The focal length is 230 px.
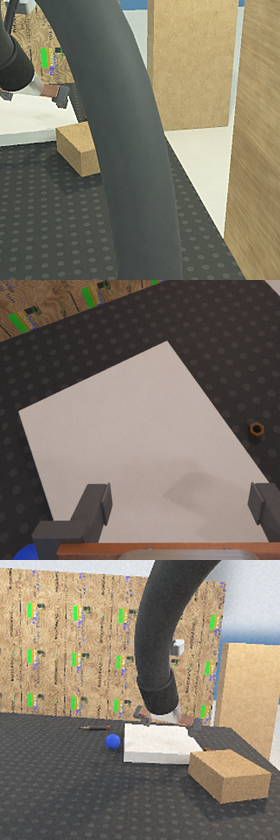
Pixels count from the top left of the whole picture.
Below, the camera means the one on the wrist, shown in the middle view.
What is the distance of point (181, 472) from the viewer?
0.190 meters

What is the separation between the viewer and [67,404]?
23.3cm

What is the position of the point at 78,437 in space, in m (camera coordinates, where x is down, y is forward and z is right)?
(0.016, 0.217, -0.056)

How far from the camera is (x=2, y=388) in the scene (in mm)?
281

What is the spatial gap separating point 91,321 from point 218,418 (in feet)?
0.676

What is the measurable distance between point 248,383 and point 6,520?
26.8 cm

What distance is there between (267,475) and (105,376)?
181mm

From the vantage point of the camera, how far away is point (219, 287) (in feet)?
0.973

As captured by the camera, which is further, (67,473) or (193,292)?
(193,292)

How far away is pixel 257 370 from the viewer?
24.1cm

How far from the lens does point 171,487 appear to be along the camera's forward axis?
18.7cm

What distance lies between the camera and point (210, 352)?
10.23 inches

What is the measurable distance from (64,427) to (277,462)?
19.9 cm

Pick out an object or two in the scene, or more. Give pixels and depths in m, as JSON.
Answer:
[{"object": "nut", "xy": [257, 426], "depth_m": 0.214}, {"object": "box", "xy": [145, 454], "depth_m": 0.201}]

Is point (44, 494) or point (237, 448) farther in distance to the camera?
point (44, 494)

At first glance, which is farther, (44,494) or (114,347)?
(114,347)

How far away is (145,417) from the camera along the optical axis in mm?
215

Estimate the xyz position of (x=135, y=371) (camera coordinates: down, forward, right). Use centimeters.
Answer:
(-4.8, 23.6, -0.4)
